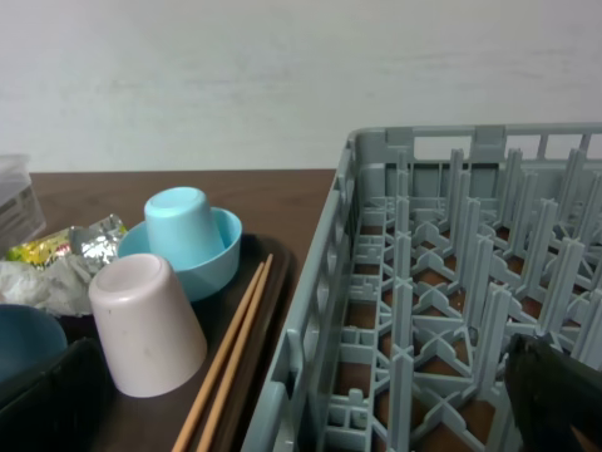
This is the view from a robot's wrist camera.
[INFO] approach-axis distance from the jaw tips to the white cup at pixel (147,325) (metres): 0.141
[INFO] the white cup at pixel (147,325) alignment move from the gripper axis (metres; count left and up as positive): [0.098, -0.099]
